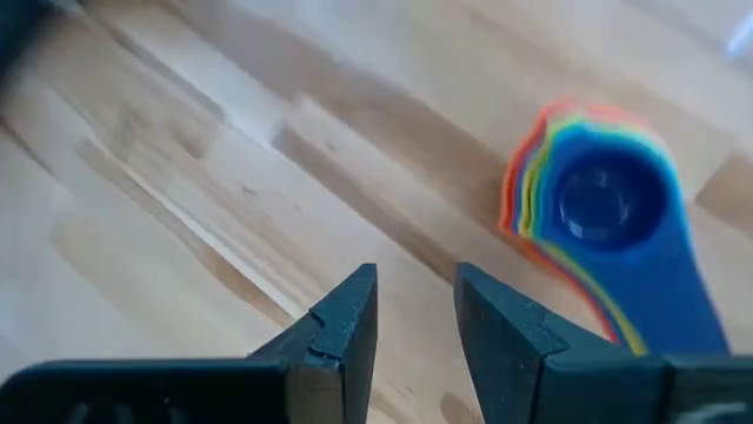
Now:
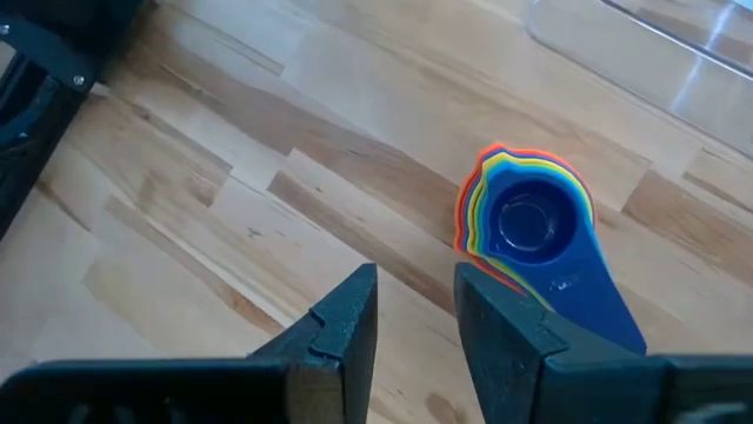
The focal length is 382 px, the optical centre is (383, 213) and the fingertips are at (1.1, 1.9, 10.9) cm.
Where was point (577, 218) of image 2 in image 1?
[665, 202]
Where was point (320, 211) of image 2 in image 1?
[330, 172]
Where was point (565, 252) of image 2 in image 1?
[644, 243]
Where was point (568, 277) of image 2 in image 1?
[643, 270]
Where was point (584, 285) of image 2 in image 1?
[662, 281]
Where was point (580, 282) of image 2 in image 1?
[658, 277]
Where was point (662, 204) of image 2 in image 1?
[744, 195]
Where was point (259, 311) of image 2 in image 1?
[248, 283]
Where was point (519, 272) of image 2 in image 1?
[582, 264]
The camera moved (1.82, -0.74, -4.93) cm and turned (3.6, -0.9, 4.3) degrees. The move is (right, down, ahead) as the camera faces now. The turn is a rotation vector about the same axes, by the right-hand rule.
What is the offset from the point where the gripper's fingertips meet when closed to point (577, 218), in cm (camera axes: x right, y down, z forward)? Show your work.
Match in image 1: (665, 202)
Lens distortion: small
With the camera's turn undone = (665, 202) rotated by (-3.6, 0.9, -4.3) degrees = (673, 204)
Shift in x = 673 − 577 = 96 px
Pixels from centre = 673 − 383 = 290 px
Depth = (focal length × move right − pixels from centre × move ahead) / shift = (382 × 1.82 − 290 × (-4.93)) / 96 = (695.24 − (-1429.7)) / 96 = 2124.94 / 96 = 22.1 cm
Right of the camera = (x − centre x) × depth / focal length = (577 − 383) × 22.1 / 382 = 11.2 cm
Down from the camera = (y − centre y) × depth / focal length = (218 − 213) × 22.1 / 382 = 0.3 cm
From the fingertips = (right, down, depth) − fingertips = (11.2, 0.3, 22.1) − (1.1, 1.9, 10.9) = (10.1, -1.6, 11.2) cm
If I closed now, would that point be between the fingertips? no
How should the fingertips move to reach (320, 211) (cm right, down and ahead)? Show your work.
Match in image 1: (330, 172)
Lens distortion: small
With the camera's turn undone = (330, 172) rotated by (-3.6, 0.9, -4.3) degrees = (334, 200)
Shift in x = 334 − 320 = 14 px
Pixels from centre = 334 − 383 = -49 px
Depth = (focal length × move right − pixels from centre × move ahead) / shift = (382 × 1.82 − (-49) × (-4.93)) / 14 = (695.24 − 241.57) / 14 = 453.67 / 14 = 32.4 cm
Right of the camera = (x − centre x) × depth / focal length = (320 − 383) × 32.4 / 382 = -5.3 cm
Down from the camera = (y − centre y) × depth / focal length = (211 − 213) × 32.4 / 382 = -0.2 cm
From the fingertips = (right, down, depth) − fingertips = (-5.3, -0.2, 32.4) − (1.1, 1.9, 10.9) = (-6.4, -2.1, 21.5) cm
If I closed now, would that point be between the fingertips? no
